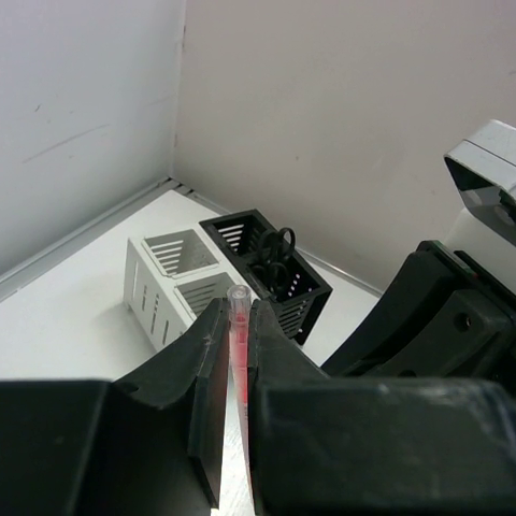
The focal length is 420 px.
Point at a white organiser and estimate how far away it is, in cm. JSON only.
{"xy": [170, 287], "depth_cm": 49.9}
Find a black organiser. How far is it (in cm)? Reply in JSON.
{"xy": [237, 233], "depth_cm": 66.1}
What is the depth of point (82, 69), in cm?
60.2
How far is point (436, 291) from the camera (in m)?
0.177
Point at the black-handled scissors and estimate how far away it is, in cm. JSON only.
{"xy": [275, 252], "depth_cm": 58.4}
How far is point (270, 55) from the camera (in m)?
0.715
